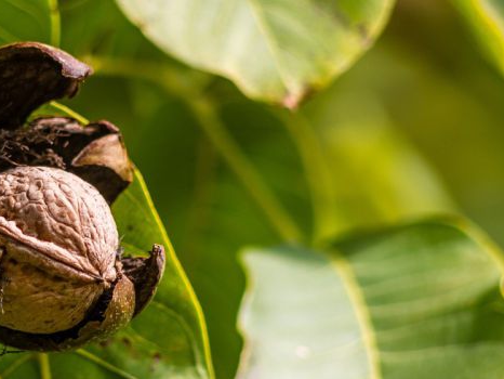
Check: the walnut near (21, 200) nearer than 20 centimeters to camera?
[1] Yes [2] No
[2] No
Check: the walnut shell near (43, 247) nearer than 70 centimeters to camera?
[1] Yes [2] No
[1] Yes
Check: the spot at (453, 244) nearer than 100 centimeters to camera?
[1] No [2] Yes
[2] Yes
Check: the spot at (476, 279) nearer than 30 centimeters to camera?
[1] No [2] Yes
[1] No
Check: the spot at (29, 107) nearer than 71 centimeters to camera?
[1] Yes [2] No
[1] Yes
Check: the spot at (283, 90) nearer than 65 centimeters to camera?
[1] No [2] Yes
[2] Yes
